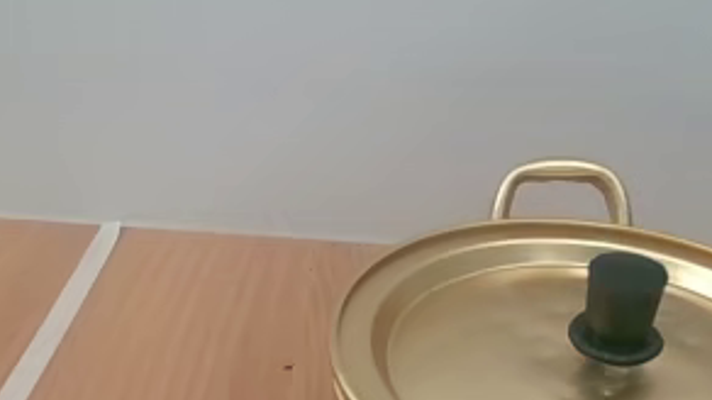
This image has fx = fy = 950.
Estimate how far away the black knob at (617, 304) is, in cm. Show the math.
True size ≈ 3.4 cm
Edges: (613, 364), (622, 252)
Size in the image = √((622 − 613)² + (364 − 252)²) = 112 px
Depth = focal length × true size / size in the image = 950 × 3.4 / 112 = 28.8 cm
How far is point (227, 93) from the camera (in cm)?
46.1
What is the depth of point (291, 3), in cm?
43.7
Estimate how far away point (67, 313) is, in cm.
42.3
